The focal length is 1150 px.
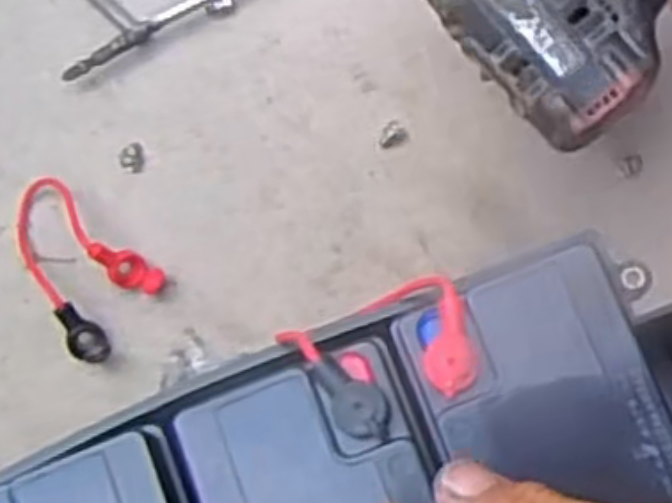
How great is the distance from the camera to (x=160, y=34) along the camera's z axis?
22.98 inches

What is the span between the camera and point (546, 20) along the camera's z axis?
17.34 inches

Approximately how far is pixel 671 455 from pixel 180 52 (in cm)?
33.9

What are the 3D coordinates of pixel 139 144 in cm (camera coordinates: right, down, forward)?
(-9.6, -5.3, 58.0)

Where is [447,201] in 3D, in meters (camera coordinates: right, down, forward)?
(0.053, -0.024, 0.553)

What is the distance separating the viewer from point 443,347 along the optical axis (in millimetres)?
364

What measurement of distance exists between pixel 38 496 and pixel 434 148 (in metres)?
0.26

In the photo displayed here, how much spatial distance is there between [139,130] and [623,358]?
0.30m

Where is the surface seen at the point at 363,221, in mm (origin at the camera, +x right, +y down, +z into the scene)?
(13, -15, 556)

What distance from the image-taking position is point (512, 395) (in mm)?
366

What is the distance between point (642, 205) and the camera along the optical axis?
541 millimetres

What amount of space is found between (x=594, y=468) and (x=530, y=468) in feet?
0.07

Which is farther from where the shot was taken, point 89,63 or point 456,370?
point 89,63

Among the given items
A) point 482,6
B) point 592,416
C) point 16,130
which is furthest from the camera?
point 16,130

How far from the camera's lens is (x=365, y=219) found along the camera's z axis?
0.56 metres

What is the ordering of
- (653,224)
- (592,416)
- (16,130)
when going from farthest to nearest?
(16,130), (653,224), (592,416)

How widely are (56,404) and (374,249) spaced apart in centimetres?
16.7

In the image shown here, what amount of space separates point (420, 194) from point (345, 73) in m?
0.07

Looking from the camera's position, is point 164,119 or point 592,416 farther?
point 164,119

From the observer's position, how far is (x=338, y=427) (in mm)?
366

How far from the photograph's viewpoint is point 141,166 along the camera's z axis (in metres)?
0.58

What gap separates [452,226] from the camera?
550 mm

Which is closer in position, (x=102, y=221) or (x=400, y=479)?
(x=400, y=479)
